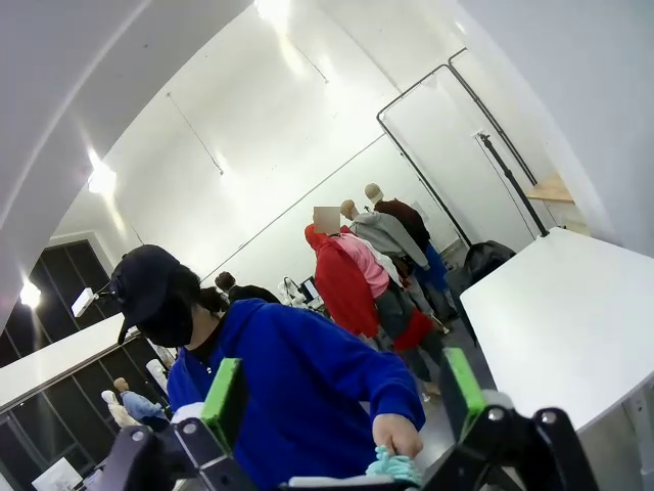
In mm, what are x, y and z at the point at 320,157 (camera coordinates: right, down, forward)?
(-110, -1479, 5434)

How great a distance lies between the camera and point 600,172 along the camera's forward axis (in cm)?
105.3

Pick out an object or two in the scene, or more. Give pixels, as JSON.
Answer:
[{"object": "duster", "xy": [393, 465]}]

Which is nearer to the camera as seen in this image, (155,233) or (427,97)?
(427,97)

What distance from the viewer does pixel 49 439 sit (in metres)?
4.499

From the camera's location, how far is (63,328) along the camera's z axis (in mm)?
5371

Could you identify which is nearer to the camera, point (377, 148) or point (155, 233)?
point (377, 148)

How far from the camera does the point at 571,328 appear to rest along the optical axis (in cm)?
81.9

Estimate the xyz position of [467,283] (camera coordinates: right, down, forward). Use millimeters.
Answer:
(904, 185, 2265)

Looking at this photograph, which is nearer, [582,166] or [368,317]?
[582,166]

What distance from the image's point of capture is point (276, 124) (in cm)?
540.0

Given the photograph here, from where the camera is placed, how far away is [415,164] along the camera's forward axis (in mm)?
3279

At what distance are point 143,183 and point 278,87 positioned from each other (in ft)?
9.322

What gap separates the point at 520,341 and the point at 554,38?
3.524ft

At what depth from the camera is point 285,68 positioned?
17.023 feet

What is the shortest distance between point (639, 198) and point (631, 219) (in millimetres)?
90

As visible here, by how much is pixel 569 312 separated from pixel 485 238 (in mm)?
2513

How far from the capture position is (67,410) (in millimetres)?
5035
